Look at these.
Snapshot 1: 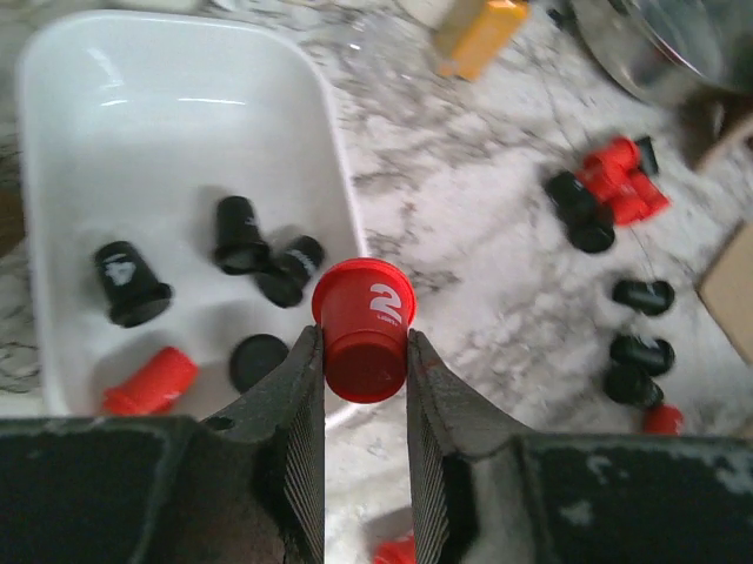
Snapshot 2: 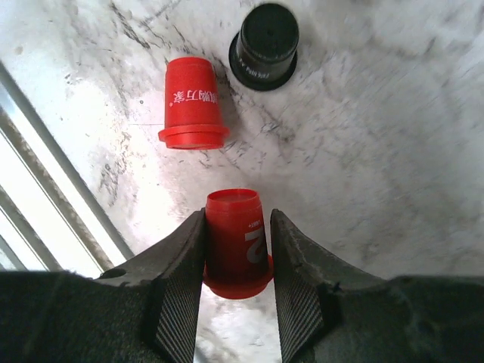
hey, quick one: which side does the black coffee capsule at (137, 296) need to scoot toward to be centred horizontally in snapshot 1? right
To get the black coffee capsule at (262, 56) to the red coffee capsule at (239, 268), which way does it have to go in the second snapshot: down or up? down
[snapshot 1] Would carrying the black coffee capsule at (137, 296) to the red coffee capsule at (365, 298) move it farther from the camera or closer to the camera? closer
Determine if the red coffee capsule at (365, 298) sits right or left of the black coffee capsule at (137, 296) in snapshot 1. right
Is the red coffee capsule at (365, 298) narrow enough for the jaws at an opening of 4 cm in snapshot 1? yes
